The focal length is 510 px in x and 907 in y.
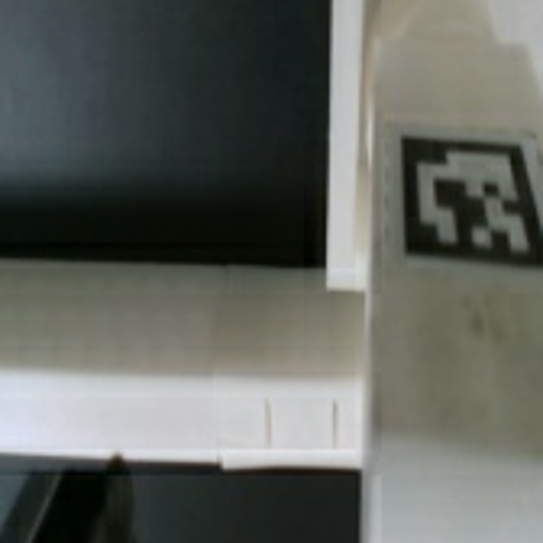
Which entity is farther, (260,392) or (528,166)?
(260,392)

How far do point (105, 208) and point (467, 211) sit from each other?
0.12m

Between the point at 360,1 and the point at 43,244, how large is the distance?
4.74 inches

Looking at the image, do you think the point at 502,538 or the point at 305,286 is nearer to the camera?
the point at 502,538

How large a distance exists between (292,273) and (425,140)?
83 mm

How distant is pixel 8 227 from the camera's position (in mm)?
176

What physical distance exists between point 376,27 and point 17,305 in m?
0.12

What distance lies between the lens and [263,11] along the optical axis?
5.50 inches

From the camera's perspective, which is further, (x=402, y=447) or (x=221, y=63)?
(x=221, y=63)

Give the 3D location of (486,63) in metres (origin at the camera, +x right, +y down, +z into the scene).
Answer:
(0.042, -0.023, 0.097)

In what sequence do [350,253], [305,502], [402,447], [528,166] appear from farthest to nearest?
[305,502] → [350,253] → [528,166] → [402,447]

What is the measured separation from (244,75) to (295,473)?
98mm

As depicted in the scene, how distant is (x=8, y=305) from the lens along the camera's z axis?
168mm

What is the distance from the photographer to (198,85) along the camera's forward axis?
0.492ft

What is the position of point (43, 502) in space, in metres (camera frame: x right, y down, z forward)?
(-0.033, 0.019, 0.079)

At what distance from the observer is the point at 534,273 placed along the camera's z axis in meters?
0.07

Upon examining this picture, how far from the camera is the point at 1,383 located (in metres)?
0.16

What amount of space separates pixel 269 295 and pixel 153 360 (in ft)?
0.12

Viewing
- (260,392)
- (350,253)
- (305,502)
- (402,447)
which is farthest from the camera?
(305,502)

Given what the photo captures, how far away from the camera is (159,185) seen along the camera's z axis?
0.16m

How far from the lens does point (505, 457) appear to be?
58 millimetres

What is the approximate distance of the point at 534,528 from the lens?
0.06m

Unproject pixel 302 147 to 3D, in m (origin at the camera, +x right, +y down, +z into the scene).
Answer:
(0.009, -0.021, 0.153)
